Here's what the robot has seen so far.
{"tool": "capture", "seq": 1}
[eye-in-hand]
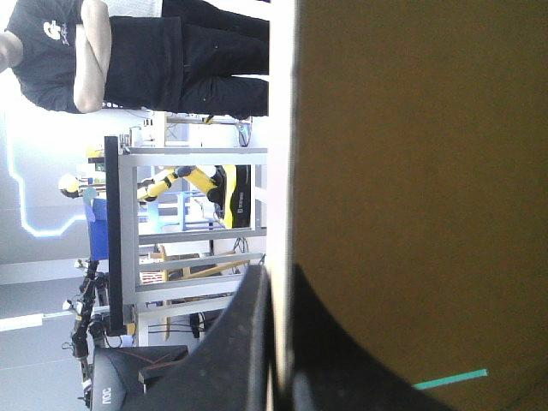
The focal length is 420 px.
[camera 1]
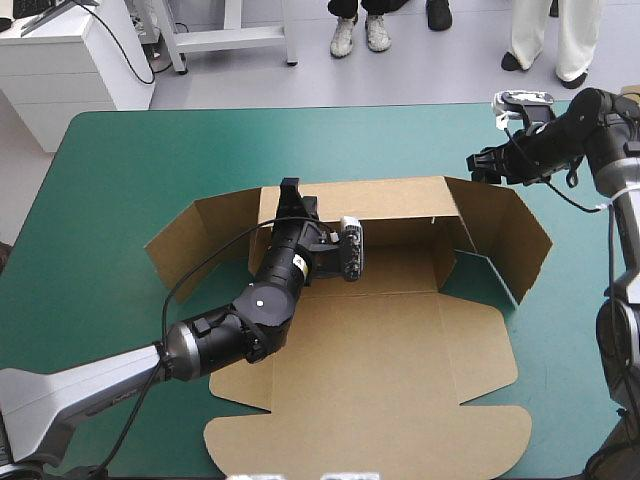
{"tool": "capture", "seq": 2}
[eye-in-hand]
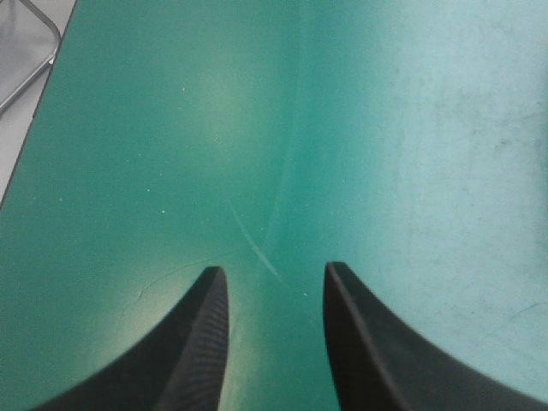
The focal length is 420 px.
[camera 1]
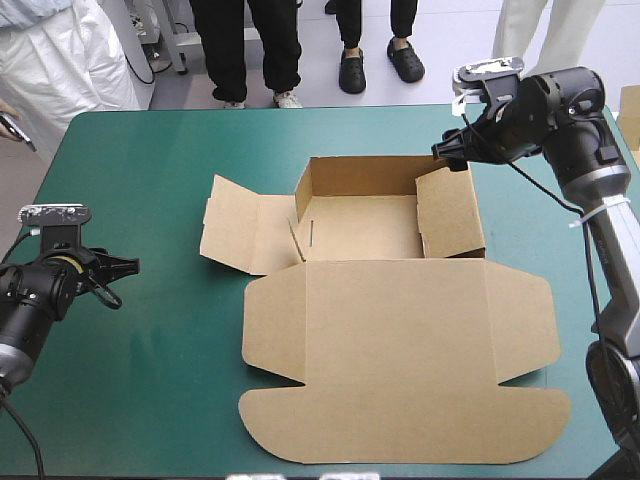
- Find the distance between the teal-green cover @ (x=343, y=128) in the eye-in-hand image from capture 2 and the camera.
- 0.27 m.
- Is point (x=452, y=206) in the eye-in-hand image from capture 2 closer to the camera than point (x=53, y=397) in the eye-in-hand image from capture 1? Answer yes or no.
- Yes.
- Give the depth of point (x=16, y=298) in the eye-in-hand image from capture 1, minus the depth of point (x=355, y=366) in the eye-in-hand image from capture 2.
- 4.14 m.
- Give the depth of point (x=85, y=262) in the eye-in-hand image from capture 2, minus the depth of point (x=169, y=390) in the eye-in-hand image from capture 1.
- 0.21 m.
